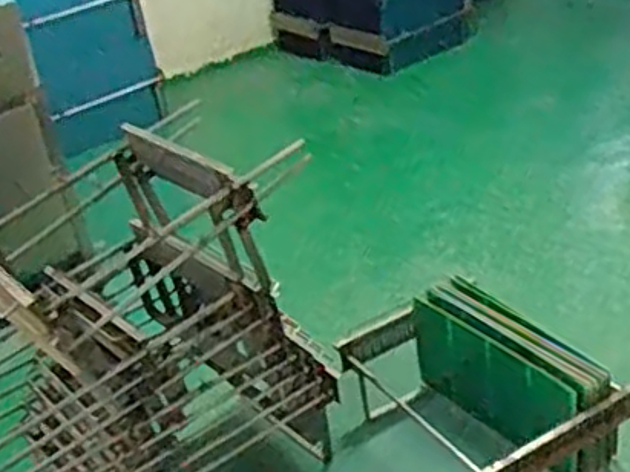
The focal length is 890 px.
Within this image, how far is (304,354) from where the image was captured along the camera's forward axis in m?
1.96

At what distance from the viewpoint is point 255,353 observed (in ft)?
6.21

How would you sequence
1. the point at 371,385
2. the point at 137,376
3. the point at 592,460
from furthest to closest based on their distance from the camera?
the point at 371,385 > the point at 592,460 > the point at 137,376

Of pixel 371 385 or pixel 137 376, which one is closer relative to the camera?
pixel 137 376

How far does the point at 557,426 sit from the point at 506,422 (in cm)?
18.9

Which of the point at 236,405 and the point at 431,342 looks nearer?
the point at 236,405

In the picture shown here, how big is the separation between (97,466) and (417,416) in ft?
2.87

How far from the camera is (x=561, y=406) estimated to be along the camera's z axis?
1.89 meters

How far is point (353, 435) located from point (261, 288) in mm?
578

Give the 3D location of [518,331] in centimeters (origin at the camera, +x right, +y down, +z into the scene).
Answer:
(48.6, 23.0, 211.1)

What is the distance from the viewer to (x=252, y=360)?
6.219 feet

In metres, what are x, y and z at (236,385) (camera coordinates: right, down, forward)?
(-0.168, 0.322, 1.893)

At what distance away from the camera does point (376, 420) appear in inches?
89.00

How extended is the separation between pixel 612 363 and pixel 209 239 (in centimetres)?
125.9

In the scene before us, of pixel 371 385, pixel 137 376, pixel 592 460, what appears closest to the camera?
pixel 137 376

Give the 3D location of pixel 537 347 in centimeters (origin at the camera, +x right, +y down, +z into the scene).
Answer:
(51.3, 25.8, 203.8)

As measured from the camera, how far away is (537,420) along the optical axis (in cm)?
192.3

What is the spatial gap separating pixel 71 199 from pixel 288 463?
77.4 cm

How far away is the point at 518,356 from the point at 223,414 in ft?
2.32

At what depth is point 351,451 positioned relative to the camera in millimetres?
2158

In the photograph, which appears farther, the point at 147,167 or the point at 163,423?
the point at 147,167

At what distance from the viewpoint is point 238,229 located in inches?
68.95

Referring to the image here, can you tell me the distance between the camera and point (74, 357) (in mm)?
1615
